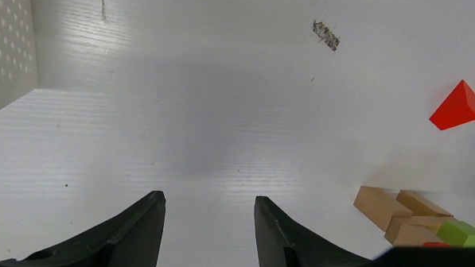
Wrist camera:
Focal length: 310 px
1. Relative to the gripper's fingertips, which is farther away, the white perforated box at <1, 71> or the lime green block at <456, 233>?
The lime green block
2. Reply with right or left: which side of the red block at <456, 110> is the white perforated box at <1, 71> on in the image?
Left
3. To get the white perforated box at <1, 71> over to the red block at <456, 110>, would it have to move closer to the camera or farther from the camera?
Farther
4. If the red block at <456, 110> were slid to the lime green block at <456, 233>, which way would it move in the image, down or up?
Down
